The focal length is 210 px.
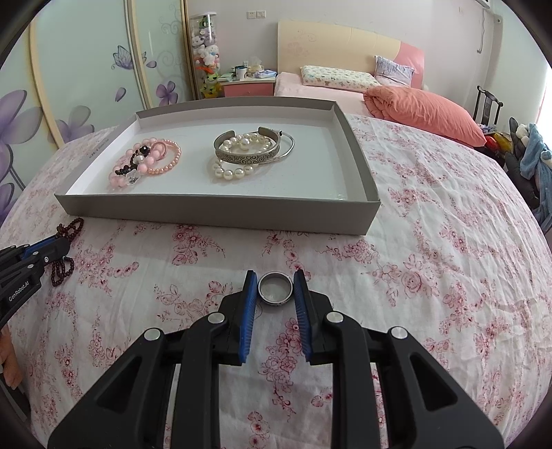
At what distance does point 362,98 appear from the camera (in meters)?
1.25

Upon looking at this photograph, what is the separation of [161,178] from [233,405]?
0.684 ft

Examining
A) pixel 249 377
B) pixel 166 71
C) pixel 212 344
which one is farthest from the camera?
pixel 166 71

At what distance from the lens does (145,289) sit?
12.2 cm

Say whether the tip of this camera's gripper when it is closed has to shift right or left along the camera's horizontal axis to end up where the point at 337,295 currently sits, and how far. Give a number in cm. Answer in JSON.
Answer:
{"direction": "right", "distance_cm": 3.7}

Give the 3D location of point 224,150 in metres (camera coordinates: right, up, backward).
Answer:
(-0.053, 0.076, -0.206)

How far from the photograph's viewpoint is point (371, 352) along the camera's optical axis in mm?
61

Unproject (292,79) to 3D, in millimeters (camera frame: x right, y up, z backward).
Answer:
(137, 1211, -1482)

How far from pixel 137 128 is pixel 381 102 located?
1190 millimetres

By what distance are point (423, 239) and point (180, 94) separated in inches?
84.56

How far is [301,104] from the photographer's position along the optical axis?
0.26 metres

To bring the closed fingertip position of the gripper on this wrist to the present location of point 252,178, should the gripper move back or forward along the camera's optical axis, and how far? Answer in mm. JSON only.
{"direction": "forward", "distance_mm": 62}

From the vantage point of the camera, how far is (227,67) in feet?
5.40

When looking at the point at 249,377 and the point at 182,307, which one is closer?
the point at 249,377

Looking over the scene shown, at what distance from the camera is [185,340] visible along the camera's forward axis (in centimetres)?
6.5

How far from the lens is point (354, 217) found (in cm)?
13.4

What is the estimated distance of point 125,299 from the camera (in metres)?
0.12

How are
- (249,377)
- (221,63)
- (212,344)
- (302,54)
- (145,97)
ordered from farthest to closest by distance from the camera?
(221,63) → (302,54) → (145,97) → (249,377) → (212,344)

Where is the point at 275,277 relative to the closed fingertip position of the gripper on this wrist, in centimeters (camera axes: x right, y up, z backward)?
(-0.1, 0.4, 0.0)

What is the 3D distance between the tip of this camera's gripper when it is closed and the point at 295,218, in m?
0.04

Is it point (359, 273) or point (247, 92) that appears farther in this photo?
point (247, 92)

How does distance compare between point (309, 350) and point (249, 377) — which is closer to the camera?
point (309, 350)

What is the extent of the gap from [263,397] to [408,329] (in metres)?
0.10

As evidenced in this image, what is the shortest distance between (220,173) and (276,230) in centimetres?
8.1

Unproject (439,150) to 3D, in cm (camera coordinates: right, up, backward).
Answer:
(26.7, 12.0, -25.5)

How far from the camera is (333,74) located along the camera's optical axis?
1355 mm

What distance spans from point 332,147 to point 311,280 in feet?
0.53
